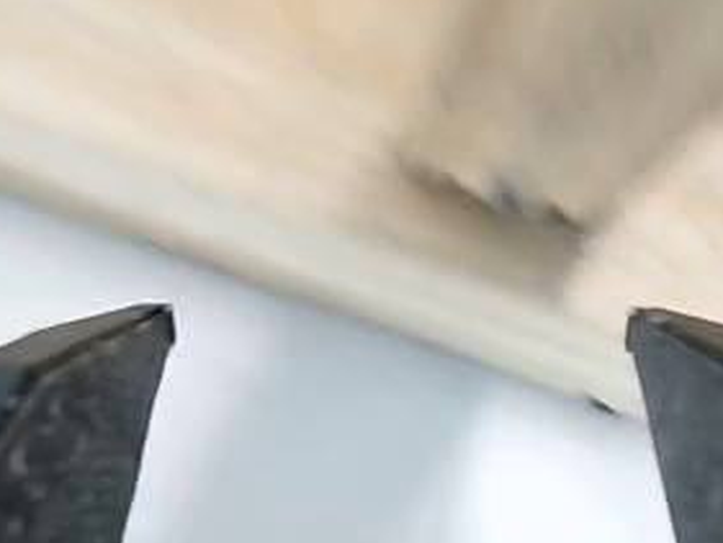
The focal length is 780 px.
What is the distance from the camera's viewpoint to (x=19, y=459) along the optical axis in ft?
0.213

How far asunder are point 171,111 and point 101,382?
0.075 metres

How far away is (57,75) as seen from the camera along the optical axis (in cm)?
14.4

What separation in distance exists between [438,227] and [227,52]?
0.054 metres

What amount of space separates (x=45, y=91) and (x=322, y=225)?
5.6 cm

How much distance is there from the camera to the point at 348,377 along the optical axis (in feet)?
0.493

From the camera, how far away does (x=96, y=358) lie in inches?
3.16

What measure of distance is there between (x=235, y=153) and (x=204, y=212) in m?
0.012

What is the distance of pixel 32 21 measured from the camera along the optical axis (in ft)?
0.487

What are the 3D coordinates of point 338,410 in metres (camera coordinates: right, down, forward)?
(-0.004, 0.026, 0.147)

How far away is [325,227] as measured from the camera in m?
0.138

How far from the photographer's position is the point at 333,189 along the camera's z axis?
5.53 inches

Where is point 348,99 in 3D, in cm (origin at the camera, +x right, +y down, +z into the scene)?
(-0.2, -3.3, 14.9)

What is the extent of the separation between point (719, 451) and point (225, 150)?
0.097 m

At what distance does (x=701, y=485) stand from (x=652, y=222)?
0.078 meters

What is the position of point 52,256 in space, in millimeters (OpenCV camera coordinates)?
(-60, -3, 153)

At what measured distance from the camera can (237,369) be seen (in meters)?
0.148

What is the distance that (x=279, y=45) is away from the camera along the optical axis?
15.3 cm
